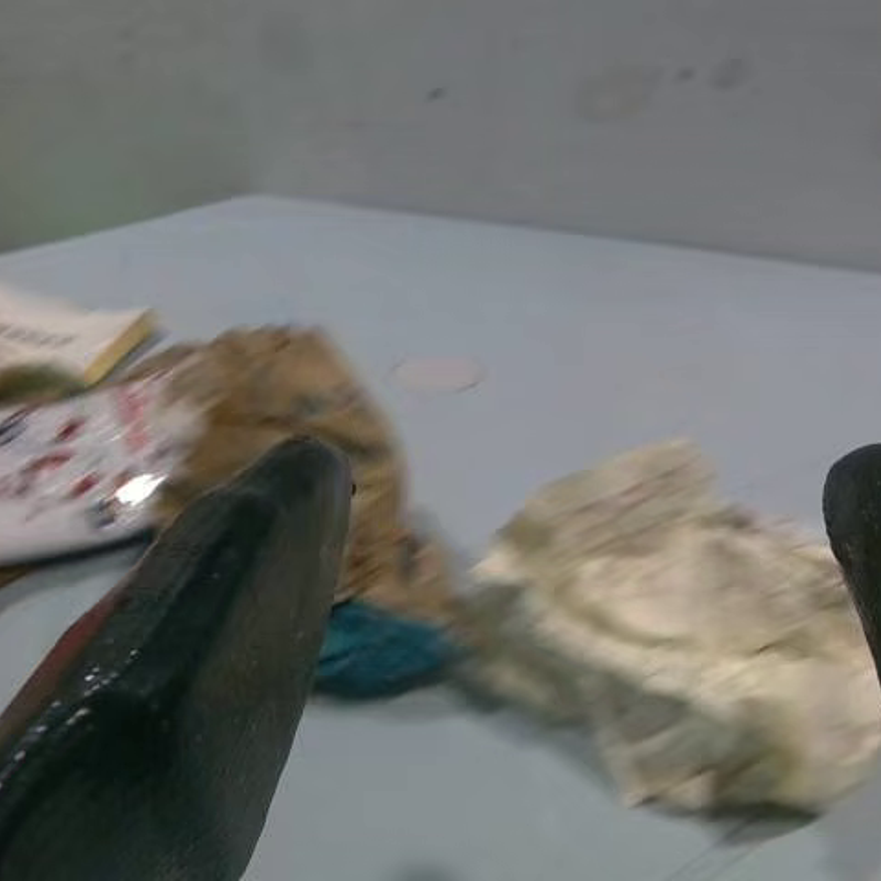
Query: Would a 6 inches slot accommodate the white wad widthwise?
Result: yes
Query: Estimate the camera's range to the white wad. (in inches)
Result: approx. 8.3 inches
